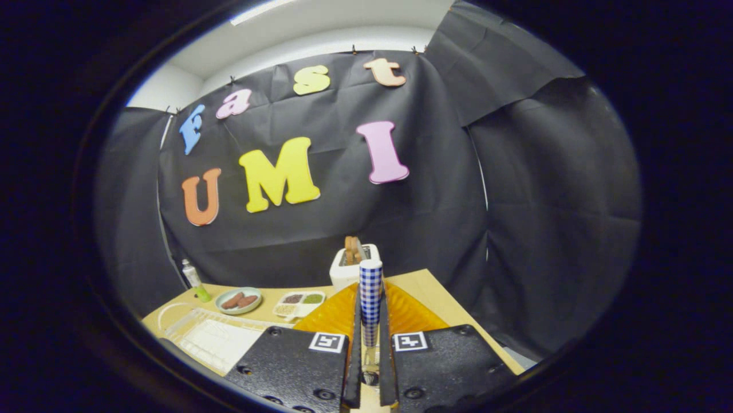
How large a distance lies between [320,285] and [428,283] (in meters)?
0.46

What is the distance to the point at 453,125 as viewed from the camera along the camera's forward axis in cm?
71.3

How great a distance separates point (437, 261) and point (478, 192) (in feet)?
1.30

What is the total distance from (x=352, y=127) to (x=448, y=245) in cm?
71.8

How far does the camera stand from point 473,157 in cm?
71.5

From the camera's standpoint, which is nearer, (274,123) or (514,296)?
(514,296)

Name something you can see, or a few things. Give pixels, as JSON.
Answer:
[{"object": "orange plate", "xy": [410, 315]}]

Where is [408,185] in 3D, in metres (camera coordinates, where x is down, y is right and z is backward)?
(-0.121, 0.150, -0.735)

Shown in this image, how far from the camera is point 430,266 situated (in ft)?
2.47

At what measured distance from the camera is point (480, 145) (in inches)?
26.26

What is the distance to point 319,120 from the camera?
2.294ft

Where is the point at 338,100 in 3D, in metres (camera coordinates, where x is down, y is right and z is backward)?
(-0.591, -0.154, -0.701)

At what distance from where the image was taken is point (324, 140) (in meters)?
0.70

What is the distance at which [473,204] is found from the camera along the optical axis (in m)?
0.73

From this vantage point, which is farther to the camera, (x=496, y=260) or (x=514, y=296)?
(x=496, y=260)

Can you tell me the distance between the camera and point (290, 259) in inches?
27.77

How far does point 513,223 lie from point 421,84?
868 millimetres
